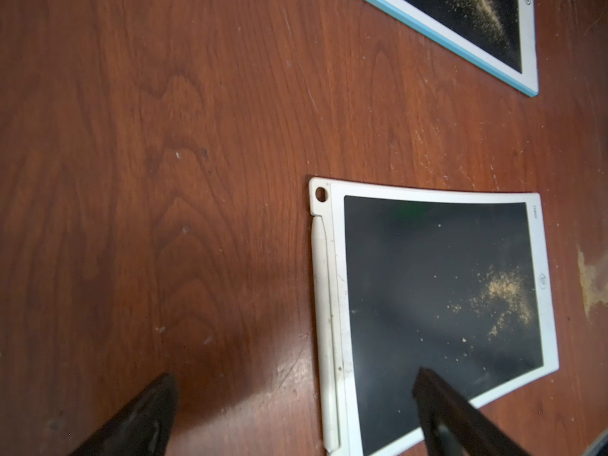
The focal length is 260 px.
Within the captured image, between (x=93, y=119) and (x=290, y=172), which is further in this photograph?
(x=290, y=172)

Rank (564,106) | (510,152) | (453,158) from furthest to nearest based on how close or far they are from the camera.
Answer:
(564,106), (510,152), (453,158)

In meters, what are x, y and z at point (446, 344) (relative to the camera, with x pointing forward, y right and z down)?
(0.178, 0.099, 0.076)

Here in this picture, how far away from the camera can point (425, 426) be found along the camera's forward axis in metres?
0.087

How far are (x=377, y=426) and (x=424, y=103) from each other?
0.679 feet

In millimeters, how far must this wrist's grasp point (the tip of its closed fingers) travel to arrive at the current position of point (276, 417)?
48

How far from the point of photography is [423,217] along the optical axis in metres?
0.180

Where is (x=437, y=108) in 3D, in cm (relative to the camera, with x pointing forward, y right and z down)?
(20.2, 10.2, -8.6)

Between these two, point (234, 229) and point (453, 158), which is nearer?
point (234, 229)

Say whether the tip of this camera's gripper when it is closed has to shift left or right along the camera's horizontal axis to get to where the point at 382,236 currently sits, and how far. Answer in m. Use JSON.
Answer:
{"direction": "right", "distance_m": 0.051}

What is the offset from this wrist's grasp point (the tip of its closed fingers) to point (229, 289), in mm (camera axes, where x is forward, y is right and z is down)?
(27, -34, -25)

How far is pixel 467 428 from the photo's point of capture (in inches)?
2.61

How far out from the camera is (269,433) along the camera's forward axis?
123 millimetres

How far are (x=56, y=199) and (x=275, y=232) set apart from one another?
0.090 meters

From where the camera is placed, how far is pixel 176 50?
12.2 centimetres

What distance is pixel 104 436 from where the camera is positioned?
0.204ft

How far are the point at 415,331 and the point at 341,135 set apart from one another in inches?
4.99

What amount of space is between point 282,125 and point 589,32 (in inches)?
18.57

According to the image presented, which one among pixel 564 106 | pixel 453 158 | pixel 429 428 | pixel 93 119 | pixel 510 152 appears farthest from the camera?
pixel 564 106

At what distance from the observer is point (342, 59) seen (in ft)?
0.544

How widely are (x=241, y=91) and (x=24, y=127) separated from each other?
89mm

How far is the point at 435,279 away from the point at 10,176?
22.4 centimetres

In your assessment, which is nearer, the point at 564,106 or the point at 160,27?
the point at 160,27

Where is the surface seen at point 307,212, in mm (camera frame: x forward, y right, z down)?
(143, 2, -8)

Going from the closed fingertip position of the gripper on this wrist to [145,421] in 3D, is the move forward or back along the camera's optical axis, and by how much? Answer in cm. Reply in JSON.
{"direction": "back", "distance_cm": 2.2}

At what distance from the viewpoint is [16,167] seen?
9.3cm

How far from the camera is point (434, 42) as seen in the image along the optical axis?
208 mm
